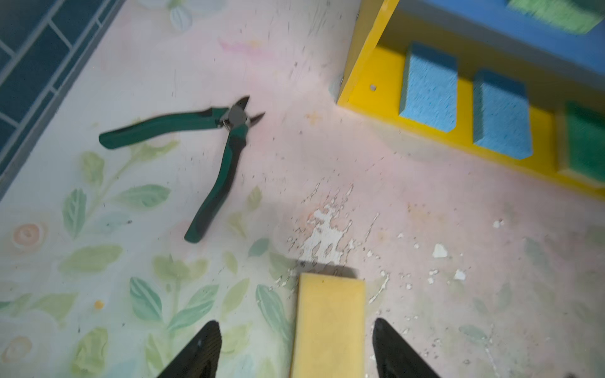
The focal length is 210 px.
Question: If the pale yellow sponge at pixel (x=328, y=340) were nudged slightly to the left from the camera's view, would the pale yellow sponge at pixel (x=328, y=340) and the light blue sponge at pixel (x=429, y=92) end up further apart or closer together?
Answer: further apart

Question: A vertical line sweeps across the photo from right to left. Which does it reach last, the light blue sponge at pixel (x=429, y=92) or the pale yellow sponge at pixel (x=328, y=340)?
Answer: the pale yellow sponge

